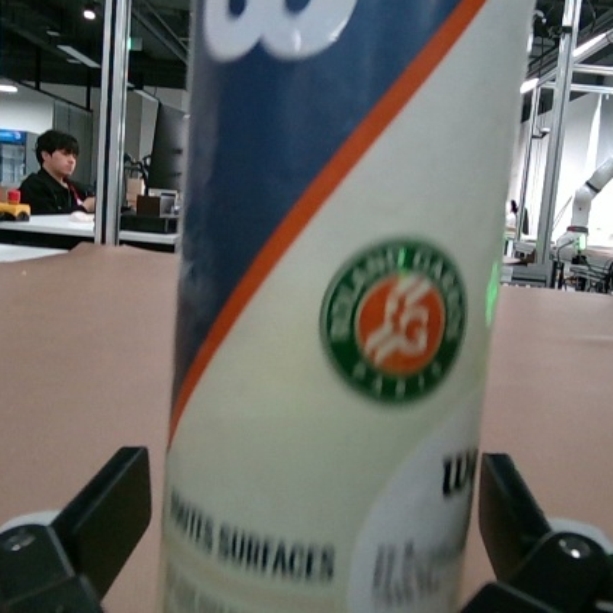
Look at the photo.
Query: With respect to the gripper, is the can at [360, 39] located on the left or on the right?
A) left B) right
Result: B
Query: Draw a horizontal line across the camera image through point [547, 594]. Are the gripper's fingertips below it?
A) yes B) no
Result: B
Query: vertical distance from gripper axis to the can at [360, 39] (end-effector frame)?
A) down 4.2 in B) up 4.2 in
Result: B
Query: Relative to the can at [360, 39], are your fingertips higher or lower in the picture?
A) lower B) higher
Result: A
